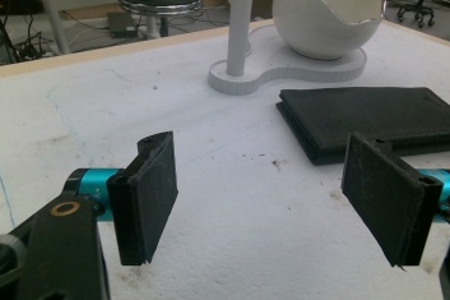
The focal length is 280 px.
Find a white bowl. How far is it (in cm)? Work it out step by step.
Position in the image: (326, 23)
Endpoints: (277, 27), (376, 27)
Apparent size = 376 - 277 = 99 px
True size: about 11.5 cm
Distance from the camera = focal length * true size / apparent size = 280 * 11.5 / 99 = 32.5 cm
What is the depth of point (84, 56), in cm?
33.4
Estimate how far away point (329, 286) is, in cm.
15.2
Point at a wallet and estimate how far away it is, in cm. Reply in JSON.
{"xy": [399, 115], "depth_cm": 26.7}
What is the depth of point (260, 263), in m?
0.16
